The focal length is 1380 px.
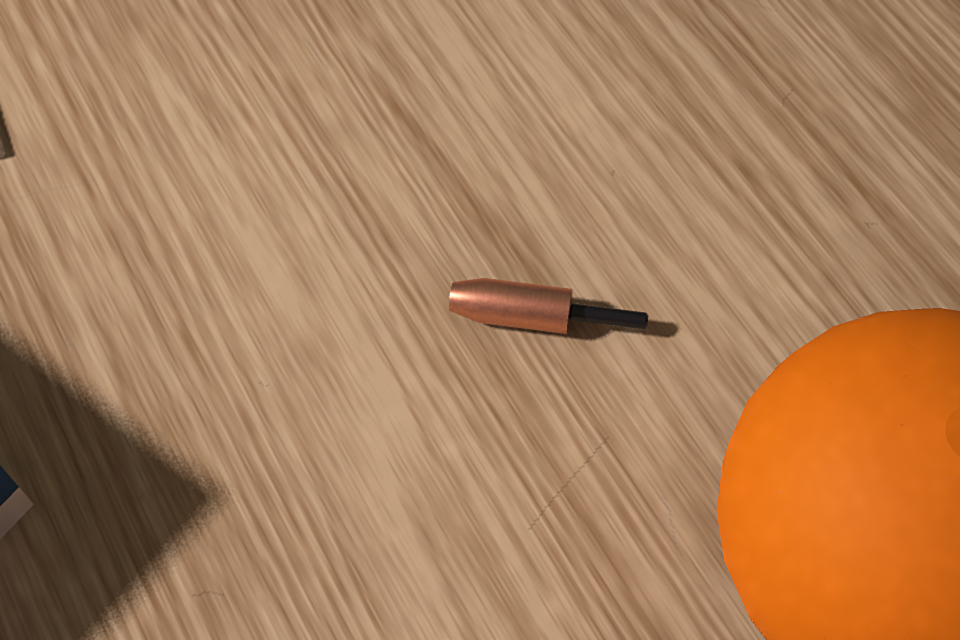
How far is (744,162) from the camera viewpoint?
1.129ft

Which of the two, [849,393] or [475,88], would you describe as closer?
[849,393]

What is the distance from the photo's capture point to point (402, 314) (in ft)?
1.07

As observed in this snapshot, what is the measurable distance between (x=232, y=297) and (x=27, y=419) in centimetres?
5.4

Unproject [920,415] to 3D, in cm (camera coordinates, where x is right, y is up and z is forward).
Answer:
(7.4, -1.6, 23.3)

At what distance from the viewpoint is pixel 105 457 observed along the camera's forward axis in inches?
12.24

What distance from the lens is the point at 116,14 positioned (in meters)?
0.37

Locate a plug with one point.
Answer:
[532, 306]

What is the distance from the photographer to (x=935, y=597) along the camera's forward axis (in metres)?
0.23

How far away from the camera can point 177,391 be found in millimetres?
318

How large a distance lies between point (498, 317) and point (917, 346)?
10.4cm

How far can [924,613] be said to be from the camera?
0.23 m

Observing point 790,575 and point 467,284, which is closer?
point 790,575

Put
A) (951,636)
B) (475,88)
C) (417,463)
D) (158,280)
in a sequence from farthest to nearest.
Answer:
(475,88)
(158,280)
(417,463)
(951,636)

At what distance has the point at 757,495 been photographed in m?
0.25

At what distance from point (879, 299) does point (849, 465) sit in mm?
101

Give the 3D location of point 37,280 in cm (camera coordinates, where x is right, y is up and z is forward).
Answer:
(-10.7, 1.0, 33.4)

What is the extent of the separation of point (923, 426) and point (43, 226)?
21.6 cm
